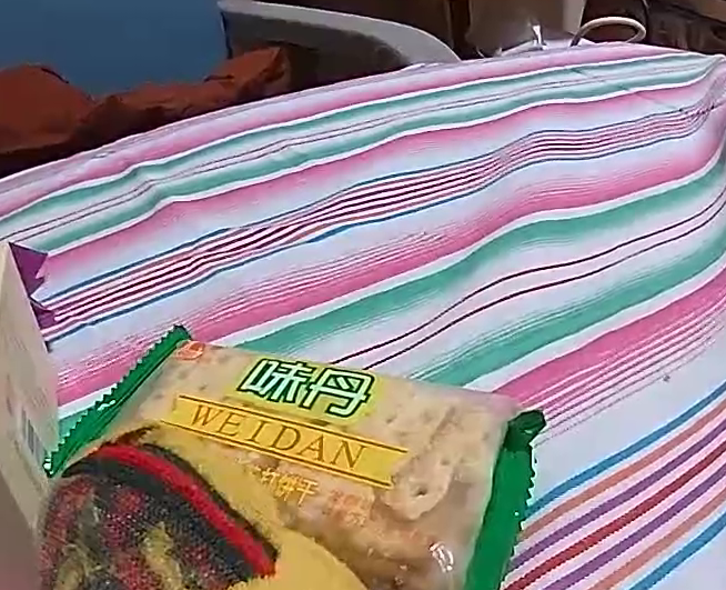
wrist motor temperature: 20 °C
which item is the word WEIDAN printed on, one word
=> Packet
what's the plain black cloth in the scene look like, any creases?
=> The cloth isn't plain black, it's white with colourful stripes, and it does look a bit rumpled.
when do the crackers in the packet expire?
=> I can't tell from this photo, no expiry date is readable.
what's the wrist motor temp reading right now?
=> The wrist motor is reading 20 °C.
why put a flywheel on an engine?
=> A flywheel stores rotational energy and smooths out the engine's uneven power pulses.
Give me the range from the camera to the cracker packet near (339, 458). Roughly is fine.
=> around 14 centimeters
